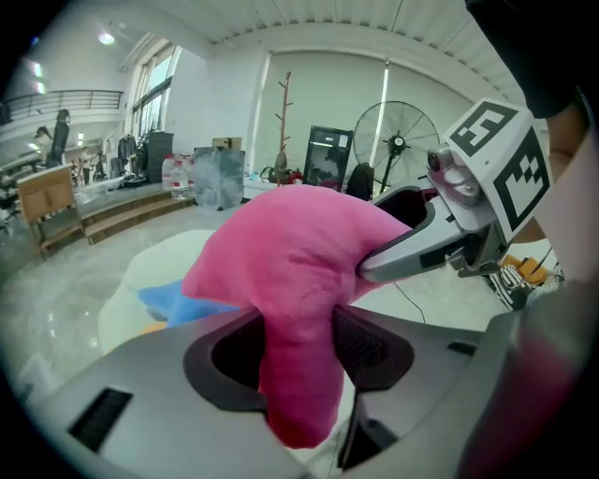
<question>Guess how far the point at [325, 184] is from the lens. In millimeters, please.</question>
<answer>1288 mm</answer>
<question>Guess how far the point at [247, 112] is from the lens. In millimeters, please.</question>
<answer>1605 mm</answer>
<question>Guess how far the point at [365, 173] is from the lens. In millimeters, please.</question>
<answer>1657 mm</answer>
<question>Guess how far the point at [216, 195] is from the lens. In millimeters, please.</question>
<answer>1644 mm</answer>
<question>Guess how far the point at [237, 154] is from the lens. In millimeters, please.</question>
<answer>1698 mm</answer>
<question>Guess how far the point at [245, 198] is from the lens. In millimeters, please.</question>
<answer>2149 mm</answer>
